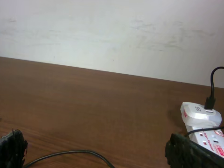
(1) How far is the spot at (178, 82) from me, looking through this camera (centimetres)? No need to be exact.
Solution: Close to 61 centimetres.
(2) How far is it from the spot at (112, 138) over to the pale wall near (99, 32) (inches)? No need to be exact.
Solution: I get 16 inches.
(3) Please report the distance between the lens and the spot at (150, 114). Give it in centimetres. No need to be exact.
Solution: Roughly 42 centimetres.
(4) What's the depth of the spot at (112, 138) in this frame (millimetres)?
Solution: Depth: 327 millimetres.
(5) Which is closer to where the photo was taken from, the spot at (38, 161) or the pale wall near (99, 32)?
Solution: I'd say the spot at (38, 161).
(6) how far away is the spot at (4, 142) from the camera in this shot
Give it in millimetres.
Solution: Its depth is about 71 millimetres.
